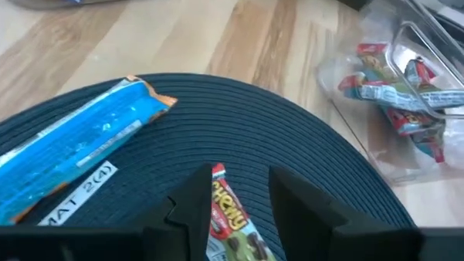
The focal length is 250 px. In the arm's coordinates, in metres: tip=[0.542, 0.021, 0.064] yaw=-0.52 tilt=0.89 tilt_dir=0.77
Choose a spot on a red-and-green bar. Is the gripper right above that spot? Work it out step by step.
Red-and-green bar: at (231, 218)
Spot straight below the gripper: (198, 206)
Error right in the picture ≈ 0.016 m
Error up in the picture ≈ -0.009 m
Picture right, in the arm's axes = (cos(yaw), sin(yaw)) = (cos(-0.52), sin(-0.52)) = (0.868, -0.497)
Picture up, in the arm's axes = (-sin(yaw), cos(yaw)) = (0.497, 0.868)
Move = error right * picture right + error up * picture up = 0.016 * (0.868, -0.497) + (-0.009) * (0.497, 0.868) = (0.009, -0.016) m
Target = tip + move = (0.542, 0.021) + (0.009, -0.016) = (0.551, 0.005) m
Distance to move = sqrt(0.009^2 + (-0.016)^2) = 0.018 m
Lined up (within 0.02 m)? 0.018 < 0.02, so yes
